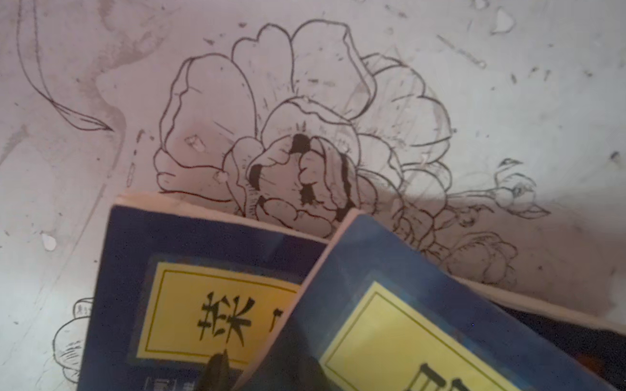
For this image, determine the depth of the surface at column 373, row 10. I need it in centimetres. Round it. I'd say 11 cm.
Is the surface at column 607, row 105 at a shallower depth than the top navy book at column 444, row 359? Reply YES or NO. NO
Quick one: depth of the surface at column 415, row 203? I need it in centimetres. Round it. Maybe 12 cm.
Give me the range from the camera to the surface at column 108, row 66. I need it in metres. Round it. It's about 0.10 m away.
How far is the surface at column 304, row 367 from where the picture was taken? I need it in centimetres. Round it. 9 cm or so.
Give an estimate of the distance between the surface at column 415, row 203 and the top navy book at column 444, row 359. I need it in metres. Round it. 0.05 m
